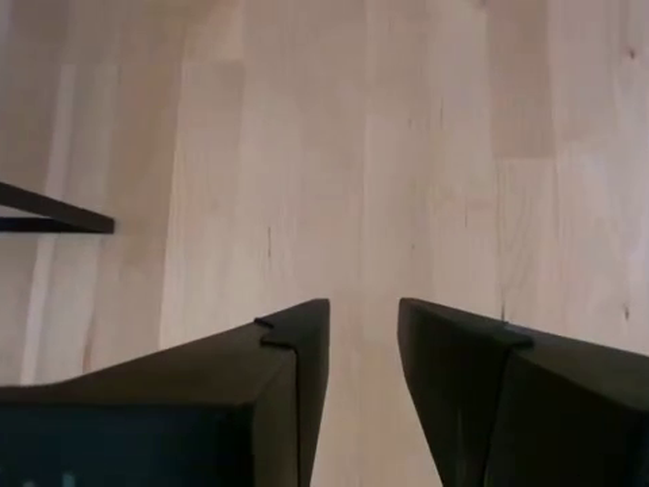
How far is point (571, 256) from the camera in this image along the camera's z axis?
306 millimetres

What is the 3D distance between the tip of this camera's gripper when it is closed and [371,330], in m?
0.19

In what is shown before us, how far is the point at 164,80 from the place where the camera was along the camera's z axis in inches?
12.83

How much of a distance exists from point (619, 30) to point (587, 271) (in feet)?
0.62

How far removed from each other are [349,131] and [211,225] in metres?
0.12

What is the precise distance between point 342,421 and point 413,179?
174 mm

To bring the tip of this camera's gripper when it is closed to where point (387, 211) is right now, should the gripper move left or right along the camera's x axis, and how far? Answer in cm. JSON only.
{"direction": "right", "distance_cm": 3.4}

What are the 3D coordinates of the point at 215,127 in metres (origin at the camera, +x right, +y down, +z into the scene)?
(-0.080, -0.084, 0.320)

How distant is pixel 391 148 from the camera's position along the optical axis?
0.32 metres

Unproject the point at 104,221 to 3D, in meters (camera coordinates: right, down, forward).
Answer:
(-0.149, -0.015, 0.296)

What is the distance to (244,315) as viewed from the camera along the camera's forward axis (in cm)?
29.9

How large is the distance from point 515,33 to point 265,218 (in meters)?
0.24

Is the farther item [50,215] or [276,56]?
[276,56]

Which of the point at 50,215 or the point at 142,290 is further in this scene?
the point at 142,290

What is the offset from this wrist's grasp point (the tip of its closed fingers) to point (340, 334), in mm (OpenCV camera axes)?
(0, 42, 188)

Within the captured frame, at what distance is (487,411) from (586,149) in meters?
0.32

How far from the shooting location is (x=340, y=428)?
11.32 inches

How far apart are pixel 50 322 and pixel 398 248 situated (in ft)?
0.80

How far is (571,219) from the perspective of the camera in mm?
310

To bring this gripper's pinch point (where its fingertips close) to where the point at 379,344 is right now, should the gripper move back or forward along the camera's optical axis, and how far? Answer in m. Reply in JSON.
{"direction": "forward", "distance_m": 0.187}

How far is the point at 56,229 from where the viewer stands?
305mm

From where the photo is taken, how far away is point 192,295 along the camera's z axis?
0.986ft

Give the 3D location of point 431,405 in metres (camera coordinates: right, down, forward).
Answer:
(0.020, 0.031, 0.083)

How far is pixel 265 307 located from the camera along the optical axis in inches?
11.80

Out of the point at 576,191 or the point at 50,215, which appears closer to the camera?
the point at 50,215
